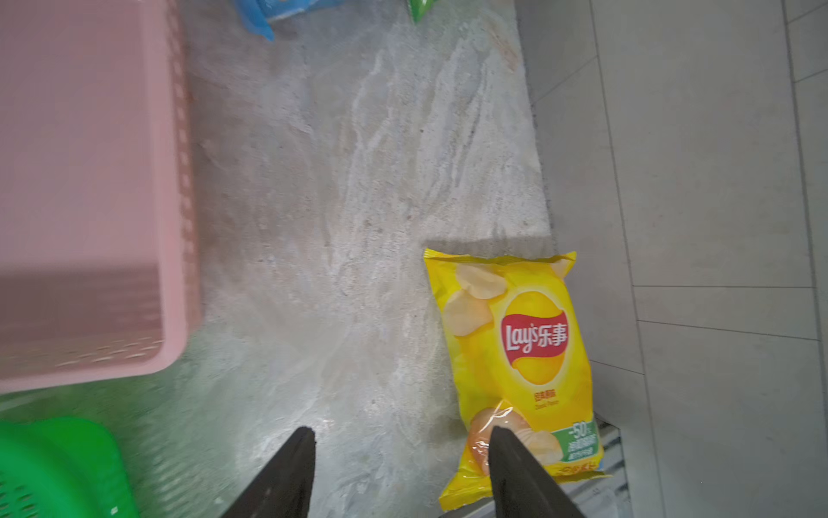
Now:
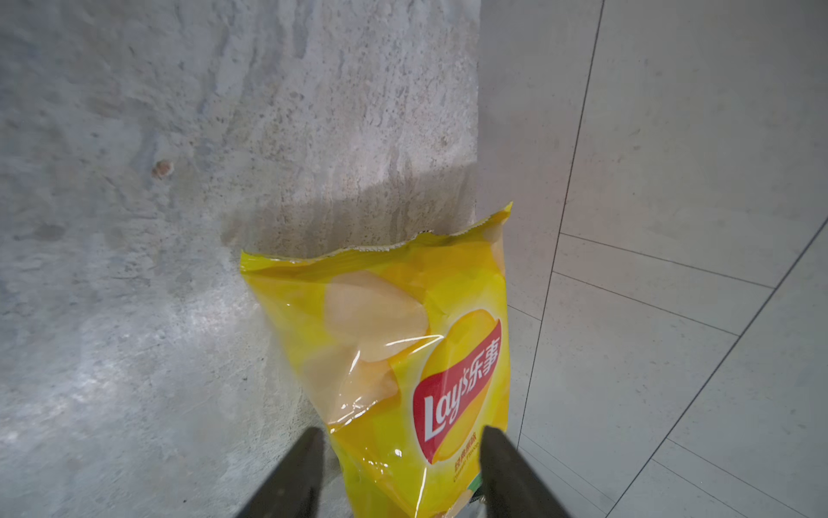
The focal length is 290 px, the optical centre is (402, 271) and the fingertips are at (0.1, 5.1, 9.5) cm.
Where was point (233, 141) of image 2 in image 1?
[431, 211]
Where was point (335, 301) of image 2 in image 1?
[460, 269]
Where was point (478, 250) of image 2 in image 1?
[541, 265]
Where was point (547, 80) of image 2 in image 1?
[594, 192]
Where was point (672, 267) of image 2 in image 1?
[727, 291]
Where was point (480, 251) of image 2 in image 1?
[543, 266]
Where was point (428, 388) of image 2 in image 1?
[508, 321]
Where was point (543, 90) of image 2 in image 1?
[593, 198]
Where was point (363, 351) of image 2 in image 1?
[473, 291]
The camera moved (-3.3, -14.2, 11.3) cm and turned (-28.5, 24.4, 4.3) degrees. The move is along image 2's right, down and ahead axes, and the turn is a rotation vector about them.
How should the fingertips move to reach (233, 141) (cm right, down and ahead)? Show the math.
Match in image 1: (431, 211)
Lens distortion: small
Without the rotation = (431, 211) rotated by (28.5, -24.4, -4.3) degrees = (277, 15)
Shift in y = 15 - 141 = -126 px
Pixels from centre = 15 - 271 = -256 px
Depth = (focal length * move down - pixels from centre * move ahead) / shift = (290 * (-14.2) - (-256) * 11.3) / (-126) = (-4118 - (-2892.8)) / (-126) = -1225.2 / (-126) = 9.7 cm
Right of the camera: about -5.7 cm
Down from the camera: about -4.1 cm
From the fingertips = (right, down, depth) - fingertips = (-5.7, -4.1, 9.7) - (0.1, 5.1, 9.5) = (-5.8, -9.2, 0.2) cm
If I closed now, would that point be between the fingertips? no
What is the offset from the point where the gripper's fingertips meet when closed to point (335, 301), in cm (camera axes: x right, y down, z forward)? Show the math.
Match in image 1: (460, 269)
Lens distortion: small
Without the rotation = (460, 269) rotated by (28.5, -24.4, -4.3) degrees = (324, 108)
Shift in y = 108 - 301 = -193 px
Pixels from centre = 108 - 271 = -163 px
Depth = (focal length * move down - pixels from centre * move ahead) / shift = (290 * (-14.2) - (-163) * 11.3) / (-193) = (-4118 - (-1841.9)) / (-193) = -2276.1 / (-193) = 11.8 cm
Right of the camera = (x - centre x) * depth / focal length = (335 - 402) * 11.8 / 290 = -2.7 cm
Down from the camera = (y - centre y) * depth / focal length = (301 - 271) * 11.8 / 290 = 1.2 cm
From the fingertips = (right, down, depth) - fingertips = (-2.7, 1.2, 11.8) - (0.1, 5.1, 9.5) = (-2.8, -3.9, 2.3) cm
If I closed now, would that point be between the fingertips? no
